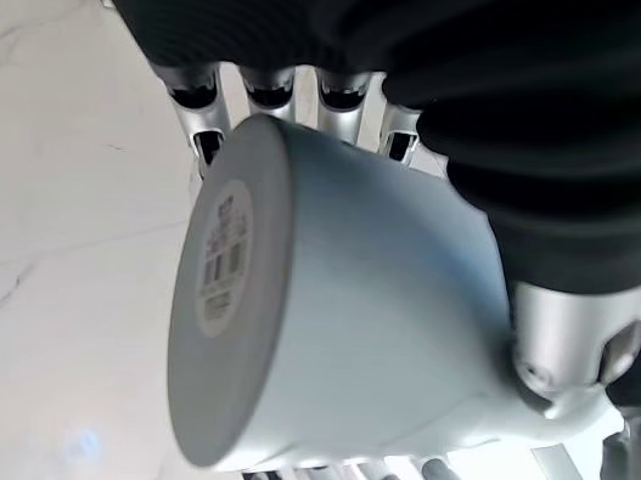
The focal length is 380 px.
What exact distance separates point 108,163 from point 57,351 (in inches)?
12.58

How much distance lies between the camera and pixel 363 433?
86 mm

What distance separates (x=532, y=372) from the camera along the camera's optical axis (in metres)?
0.091

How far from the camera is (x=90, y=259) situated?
25.14 inches

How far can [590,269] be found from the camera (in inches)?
2.64

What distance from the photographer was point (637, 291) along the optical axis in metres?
0.069

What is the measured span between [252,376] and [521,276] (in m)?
0.060

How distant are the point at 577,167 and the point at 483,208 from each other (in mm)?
19

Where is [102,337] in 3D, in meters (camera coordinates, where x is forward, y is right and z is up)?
(0.619, -0.348, -0.157)

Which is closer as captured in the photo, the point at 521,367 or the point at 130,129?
the point at 521,367

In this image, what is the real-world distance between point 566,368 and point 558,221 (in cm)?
4.5

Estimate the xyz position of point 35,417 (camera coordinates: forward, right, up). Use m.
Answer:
(0.557, -0.412, -0.259)

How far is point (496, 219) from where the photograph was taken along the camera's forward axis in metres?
0.071

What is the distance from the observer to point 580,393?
0.287ft

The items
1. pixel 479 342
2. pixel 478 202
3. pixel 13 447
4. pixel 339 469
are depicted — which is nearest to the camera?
pixel 478 202

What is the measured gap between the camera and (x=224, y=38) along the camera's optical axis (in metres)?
0.083

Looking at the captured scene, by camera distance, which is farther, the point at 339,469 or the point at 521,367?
the point at 339,469

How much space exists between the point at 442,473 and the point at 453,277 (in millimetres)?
92

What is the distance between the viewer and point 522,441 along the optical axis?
106mm

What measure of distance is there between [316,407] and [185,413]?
4.1 centimetres

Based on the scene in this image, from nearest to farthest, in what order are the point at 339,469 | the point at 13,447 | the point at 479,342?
the point at 479,342 < the point at 339,469 < the point at 13,447

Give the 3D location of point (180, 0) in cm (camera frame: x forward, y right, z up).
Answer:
(7.4, -2.6, 4.4)

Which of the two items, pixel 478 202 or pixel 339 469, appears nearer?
pixel 478 202
